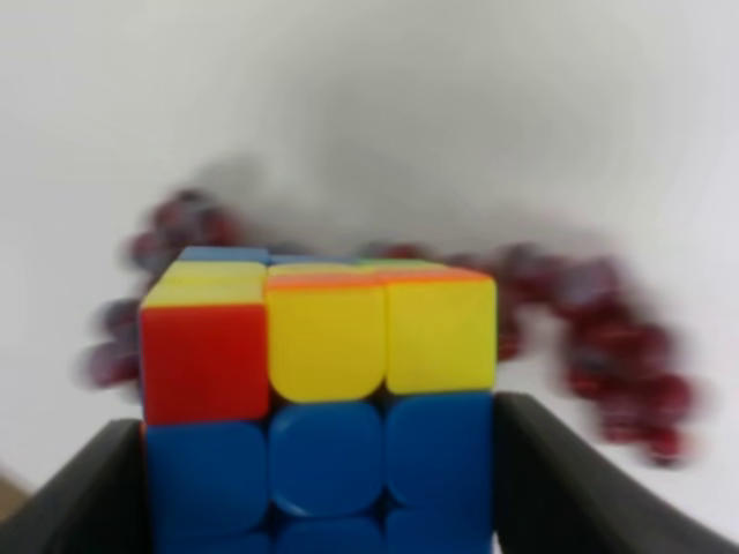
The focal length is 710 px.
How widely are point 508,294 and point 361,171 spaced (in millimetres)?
90

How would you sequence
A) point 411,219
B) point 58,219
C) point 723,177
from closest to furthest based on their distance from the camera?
point 723,177 < point 411,219 < point 58,219

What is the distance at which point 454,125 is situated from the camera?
0.275 m

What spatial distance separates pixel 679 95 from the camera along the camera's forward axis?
238 mm

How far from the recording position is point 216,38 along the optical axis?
329 millimetres

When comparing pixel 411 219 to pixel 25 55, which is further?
pixel 25 55

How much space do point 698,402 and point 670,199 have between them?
7.0 centimetres

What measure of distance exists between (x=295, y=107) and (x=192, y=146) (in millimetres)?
63

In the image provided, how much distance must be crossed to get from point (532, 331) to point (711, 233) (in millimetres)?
69

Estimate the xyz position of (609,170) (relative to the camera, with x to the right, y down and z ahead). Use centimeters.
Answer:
(8.2, -4.3, 25.1)

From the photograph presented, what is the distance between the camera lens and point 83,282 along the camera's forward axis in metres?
0.386

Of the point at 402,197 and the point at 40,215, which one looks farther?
the point at 40,215

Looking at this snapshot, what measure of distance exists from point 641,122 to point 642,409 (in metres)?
0.097

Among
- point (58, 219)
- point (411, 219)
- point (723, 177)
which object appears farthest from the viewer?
point (58, 219)

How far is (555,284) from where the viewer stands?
237mm

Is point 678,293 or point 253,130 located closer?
point 678,293

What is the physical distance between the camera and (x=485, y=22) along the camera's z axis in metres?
0.266

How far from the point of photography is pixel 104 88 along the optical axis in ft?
1.201

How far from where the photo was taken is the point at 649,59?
0.790ft

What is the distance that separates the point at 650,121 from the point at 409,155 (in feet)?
0.297

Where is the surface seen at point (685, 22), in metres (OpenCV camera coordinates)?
(0.101, -0.088, 0.235)

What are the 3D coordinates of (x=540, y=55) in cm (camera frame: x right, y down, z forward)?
(5.9, -8.5, 25.7)

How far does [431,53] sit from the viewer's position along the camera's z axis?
0.277 metres
